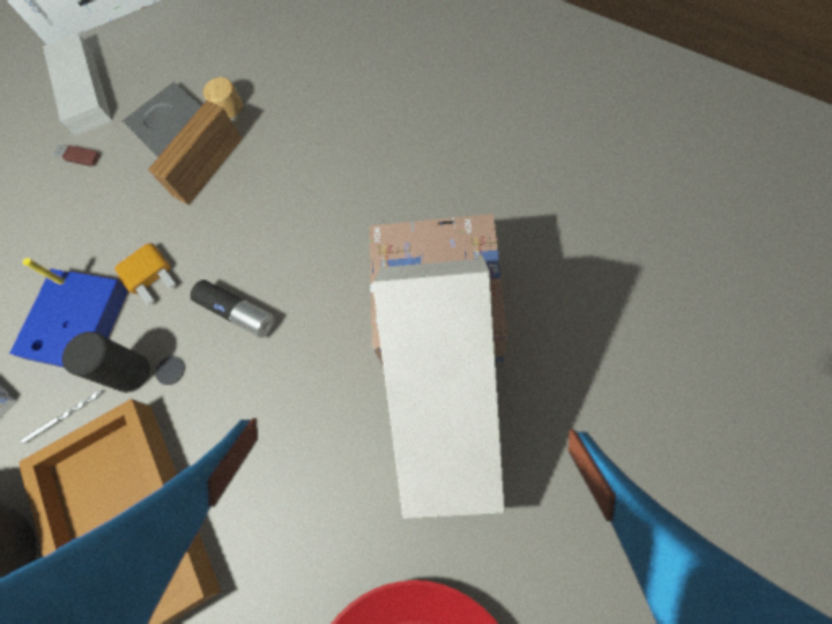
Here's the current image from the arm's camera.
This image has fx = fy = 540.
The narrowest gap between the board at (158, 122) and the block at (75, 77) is 2 cm.
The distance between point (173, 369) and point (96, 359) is 6 cm.
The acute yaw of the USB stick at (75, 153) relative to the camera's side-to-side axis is 17°.
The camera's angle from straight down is 22°.
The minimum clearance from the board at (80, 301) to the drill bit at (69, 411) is 2 cm.
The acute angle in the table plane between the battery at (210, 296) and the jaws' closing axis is 27°.
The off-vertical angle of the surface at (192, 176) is 0°.
